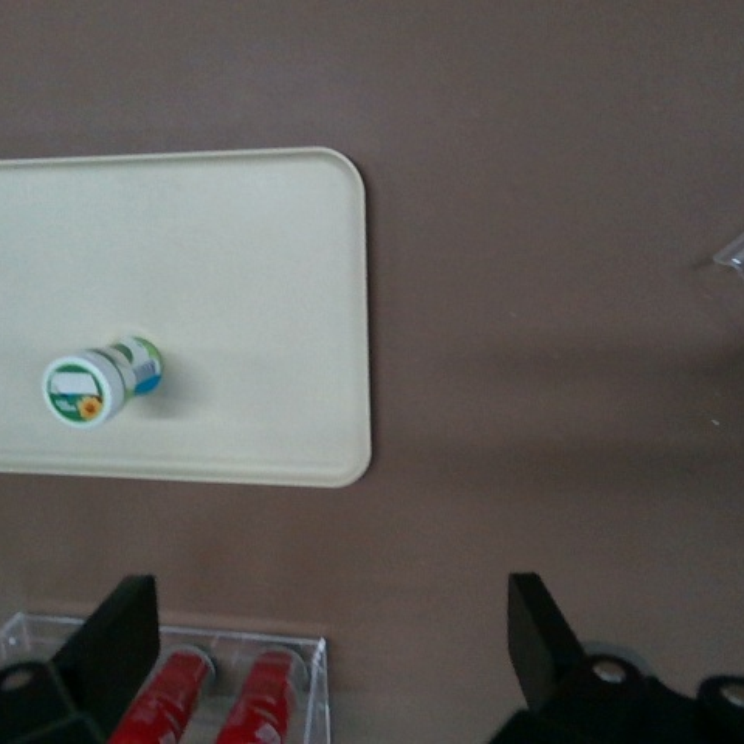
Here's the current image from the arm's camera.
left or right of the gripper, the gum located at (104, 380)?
left
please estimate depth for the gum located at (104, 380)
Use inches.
16.5
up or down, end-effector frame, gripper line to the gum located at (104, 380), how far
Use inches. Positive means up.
+0.5
